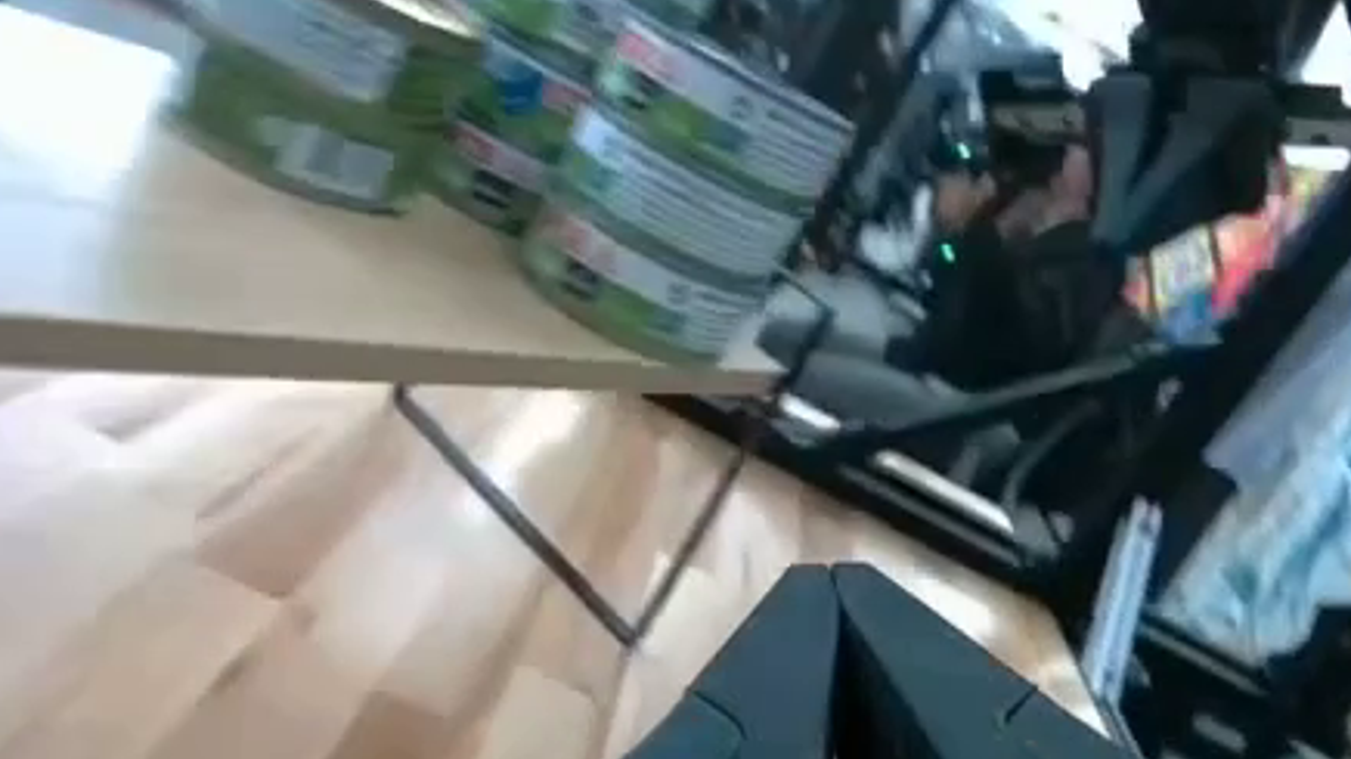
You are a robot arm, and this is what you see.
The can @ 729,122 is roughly 3 cm across.
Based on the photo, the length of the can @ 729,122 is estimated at 8 cm.
